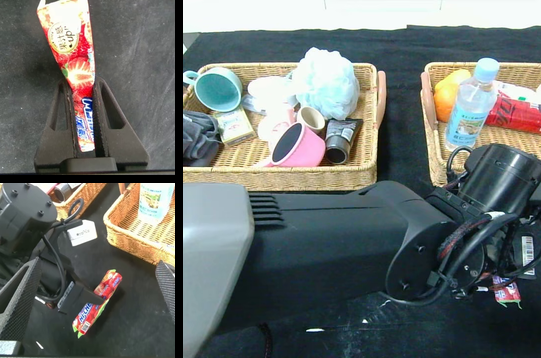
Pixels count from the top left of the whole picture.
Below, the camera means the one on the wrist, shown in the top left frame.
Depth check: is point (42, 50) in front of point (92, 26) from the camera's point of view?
yes

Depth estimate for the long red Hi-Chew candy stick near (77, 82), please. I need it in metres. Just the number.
0.100

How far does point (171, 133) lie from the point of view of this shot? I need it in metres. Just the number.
0.320

